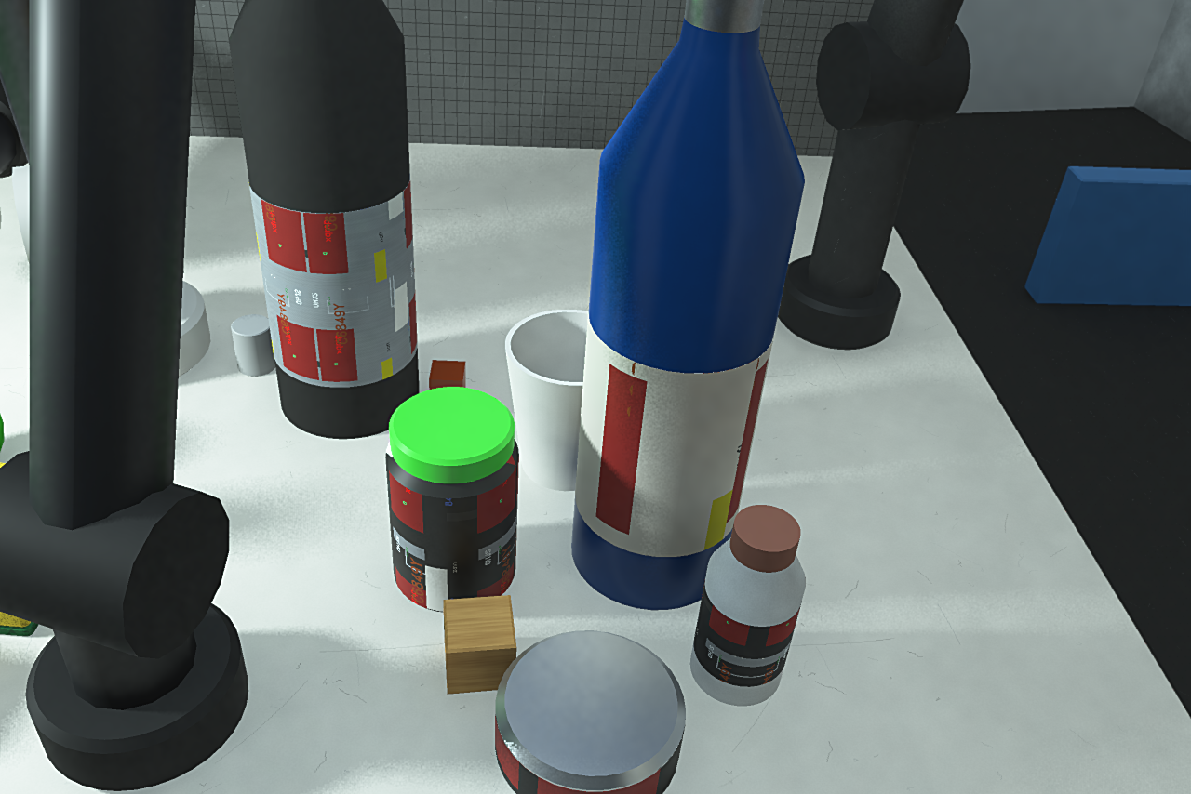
Q1. How far is the jar at pixel x=452, y=496 from me, looking through this camera?
(A) 327 millimeters (B) 142 millimeters (C) 216 millimeters (D) 496 millimeters
A1. D

Q2. Need the closer of the point at x=868, y=685 and the bottle at pixel x=682, y=310 to the camera.
(A) the bottle at pixel x=682, y=310 (B) the point at x=868, y=685
A2. A

Q3. What depth does the camera see the cube at pixel x=477, y=642 at?
(A) 333 millimeters (B) 224 millimeters (C) 495 millimeters (D) 736 millimeters
A3. C

Q4. At what distance from the camera does the point at x=607, y=581 appear?
(A) 560 millimeters (B) 262 millimeters
A4. A

